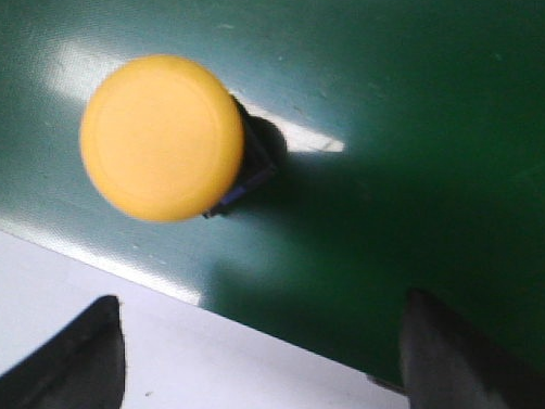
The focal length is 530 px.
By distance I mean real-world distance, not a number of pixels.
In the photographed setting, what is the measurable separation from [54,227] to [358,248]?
113 millimetres

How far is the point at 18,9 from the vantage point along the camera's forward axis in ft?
0.645

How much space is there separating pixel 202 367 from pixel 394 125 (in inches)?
6.20

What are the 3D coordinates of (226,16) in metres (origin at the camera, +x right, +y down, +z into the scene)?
(-0.017, -0.068, 0.191)

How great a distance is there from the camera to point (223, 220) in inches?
7.72

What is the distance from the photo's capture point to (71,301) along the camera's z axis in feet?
0.900

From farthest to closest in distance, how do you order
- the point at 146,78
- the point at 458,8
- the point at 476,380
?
the point at 458,8
the point at 146,78
the point at 476,380

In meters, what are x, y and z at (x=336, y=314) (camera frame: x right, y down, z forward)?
(0.023, 0.039, 0.194)

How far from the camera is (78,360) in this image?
0.287 ft

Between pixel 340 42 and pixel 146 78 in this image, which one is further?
pixel 340 42

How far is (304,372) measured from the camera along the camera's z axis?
26.6cm

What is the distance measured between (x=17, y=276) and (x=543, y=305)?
240mm

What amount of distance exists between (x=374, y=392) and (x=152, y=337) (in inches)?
4.43

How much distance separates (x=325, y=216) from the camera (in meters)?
0.192

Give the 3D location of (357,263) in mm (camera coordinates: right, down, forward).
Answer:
(30, 21, 192)

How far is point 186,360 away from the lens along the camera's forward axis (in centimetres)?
27.1

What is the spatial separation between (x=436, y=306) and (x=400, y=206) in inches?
3.43

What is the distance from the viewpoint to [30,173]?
7.87 inches

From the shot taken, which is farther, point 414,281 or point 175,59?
point 414,281

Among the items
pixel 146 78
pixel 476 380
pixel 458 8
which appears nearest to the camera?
pixel 476 380

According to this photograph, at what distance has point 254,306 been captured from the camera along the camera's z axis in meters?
0.196

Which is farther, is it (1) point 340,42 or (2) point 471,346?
(1) point 340,42

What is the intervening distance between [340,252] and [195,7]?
0.337 ft
